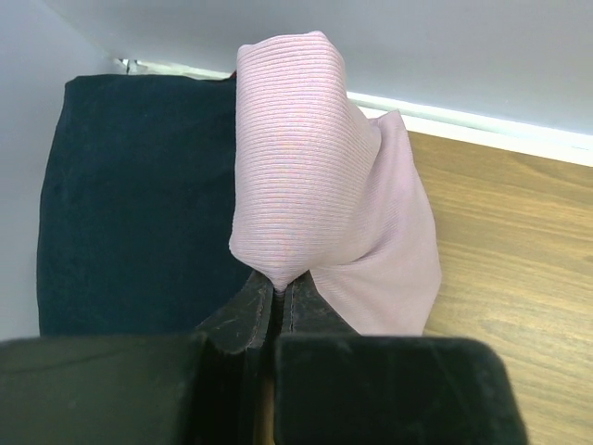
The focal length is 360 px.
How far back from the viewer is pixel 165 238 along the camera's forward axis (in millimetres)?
272

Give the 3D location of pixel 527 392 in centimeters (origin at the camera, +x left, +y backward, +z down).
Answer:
(-17.2, -26.9, 12.4)

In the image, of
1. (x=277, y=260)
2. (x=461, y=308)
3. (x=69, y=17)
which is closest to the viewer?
(x=277, y=260)

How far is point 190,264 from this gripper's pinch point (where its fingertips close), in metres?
0.146

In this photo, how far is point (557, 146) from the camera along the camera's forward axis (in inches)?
11.01

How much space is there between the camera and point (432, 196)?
11.62 inches

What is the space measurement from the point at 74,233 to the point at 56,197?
0.032 m

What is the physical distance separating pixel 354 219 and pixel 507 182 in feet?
0.698

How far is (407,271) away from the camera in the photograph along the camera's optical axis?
0.576ft

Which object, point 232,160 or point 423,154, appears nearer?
point 232,160

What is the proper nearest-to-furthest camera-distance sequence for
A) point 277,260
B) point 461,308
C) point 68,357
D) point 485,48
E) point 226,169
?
point 68,357
point 277,260
point 485,48
point 226,169
point 461,308

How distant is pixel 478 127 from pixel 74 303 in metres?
0.358

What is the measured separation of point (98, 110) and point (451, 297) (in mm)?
311

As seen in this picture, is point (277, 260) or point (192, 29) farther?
point (192, 29)

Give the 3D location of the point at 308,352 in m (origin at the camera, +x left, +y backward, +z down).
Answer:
(-0.001, -0.033, 0.011)

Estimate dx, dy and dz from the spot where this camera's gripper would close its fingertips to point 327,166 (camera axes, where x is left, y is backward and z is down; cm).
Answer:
(-1.4, 4.1, -3.5)

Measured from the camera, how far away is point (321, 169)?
10.8 cm

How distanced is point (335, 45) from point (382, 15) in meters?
0.051

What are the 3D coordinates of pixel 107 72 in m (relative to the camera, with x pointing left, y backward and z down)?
(0.201, -0.376, -0.162)

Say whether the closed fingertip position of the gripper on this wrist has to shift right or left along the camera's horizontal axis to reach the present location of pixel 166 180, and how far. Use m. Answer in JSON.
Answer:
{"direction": "left", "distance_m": 0.091}

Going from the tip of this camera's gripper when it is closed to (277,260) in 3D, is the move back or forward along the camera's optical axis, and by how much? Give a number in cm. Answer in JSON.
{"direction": "back", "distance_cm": 4.0}

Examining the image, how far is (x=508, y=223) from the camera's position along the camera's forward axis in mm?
282

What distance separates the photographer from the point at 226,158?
0.857 feet

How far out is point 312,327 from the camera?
80 mm

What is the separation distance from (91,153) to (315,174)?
0.787ft

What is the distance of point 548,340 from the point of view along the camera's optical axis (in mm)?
270

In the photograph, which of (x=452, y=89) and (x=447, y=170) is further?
(x=447, y=170)
